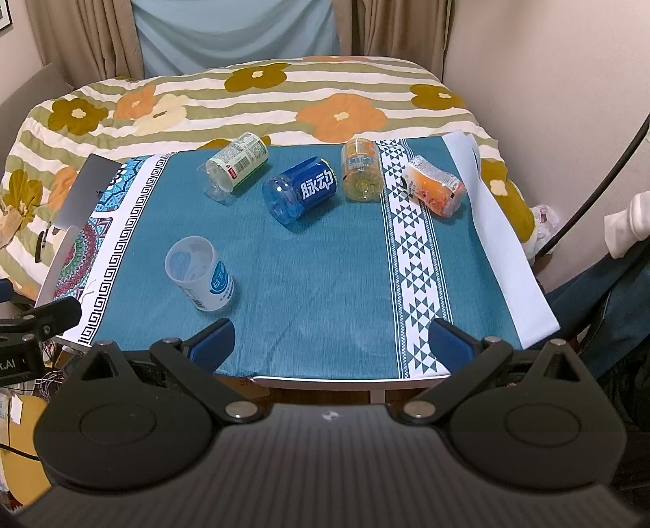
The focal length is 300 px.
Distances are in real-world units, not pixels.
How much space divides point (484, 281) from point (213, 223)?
379mm

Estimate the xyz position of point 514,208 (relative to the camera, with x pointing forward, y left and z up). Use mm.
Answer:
(591, -420, 93)

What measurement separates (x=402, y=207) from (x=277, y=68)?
101.0 centimetres

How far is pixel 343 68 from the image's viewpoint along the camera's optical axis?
109.8 cm

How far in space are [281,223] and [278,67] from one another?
1.00 m

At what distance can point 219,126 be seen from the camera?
0.89 metres

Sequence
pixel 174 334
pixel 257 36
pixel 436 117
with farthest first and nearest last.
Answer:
pixel 257 36 → pixel 436 117 → pixel 174 334

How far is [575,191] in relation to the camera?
62.8 cm

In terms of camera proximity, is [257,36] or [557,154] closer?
[557,154]

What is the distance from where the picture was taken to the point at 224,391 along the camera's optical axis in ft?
0.21

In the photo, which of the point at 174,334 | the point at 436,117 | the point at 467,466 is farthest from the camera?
the point at 436,117

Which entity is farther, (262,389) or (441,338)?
(262,389)

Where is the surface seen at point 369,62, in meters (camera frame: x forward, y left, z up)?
(1.152, -0.177, 0.826)

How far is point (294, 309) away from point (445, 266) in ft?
0.65

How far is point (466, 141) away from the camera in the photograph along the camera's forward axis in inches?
19.00

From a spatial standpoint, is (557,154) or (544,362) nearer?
(544,362)

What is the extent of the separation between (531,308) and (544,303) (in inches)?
0.67

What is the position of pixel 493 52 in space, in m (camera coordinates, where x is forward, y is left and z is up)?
(0.847, -0.627, 0.751)

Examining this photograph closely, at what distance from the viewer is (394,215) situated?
420mm

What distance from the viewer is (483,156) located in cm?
68.6

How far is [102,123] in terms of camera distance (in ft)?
3.15

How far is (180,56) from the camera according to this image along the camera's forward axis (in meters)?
1.31

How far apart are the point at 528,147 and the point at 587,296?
694mm
